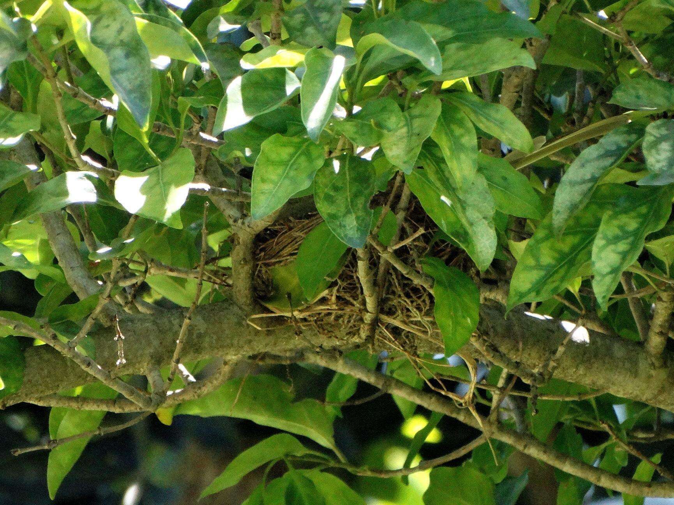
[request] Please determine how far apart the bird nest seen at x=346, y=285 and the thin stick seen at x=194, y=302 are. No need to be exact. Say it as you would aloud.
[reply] four inches
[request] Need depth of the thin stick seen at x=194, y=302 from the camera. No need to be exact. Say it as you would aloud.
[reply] twenty-seven inches
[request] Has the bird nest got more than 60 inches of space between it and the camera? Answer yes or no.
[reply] no
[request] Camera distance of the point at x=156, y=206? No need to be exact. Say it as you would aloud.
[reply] twenty inches
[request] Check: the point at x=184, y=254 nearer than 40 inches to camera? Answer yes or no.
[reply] yes
